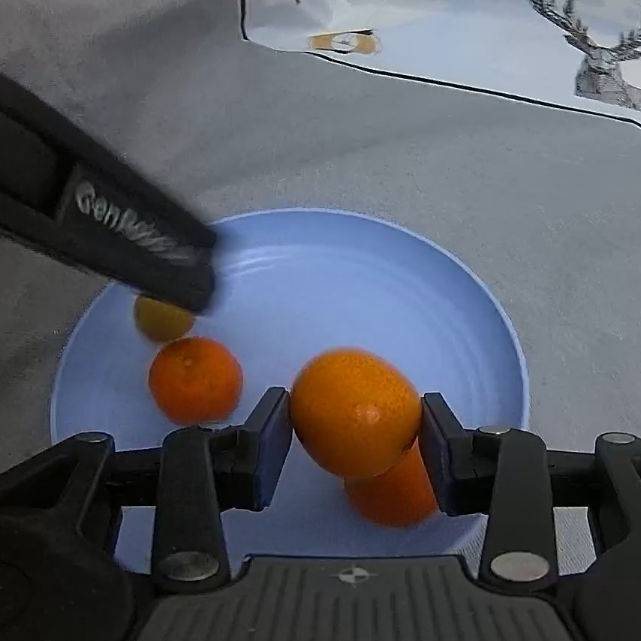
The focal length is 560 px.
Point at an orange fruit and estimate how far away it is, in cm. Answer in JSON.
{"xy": [354, 413], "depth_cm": 12.1}
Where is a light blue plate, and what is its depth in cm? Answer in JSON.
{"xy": [308, 281], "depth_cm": 27.5}
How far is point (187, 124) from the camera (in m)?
0.386
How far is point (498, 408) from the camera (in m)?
0.214
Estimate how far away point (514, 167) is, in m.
0.352
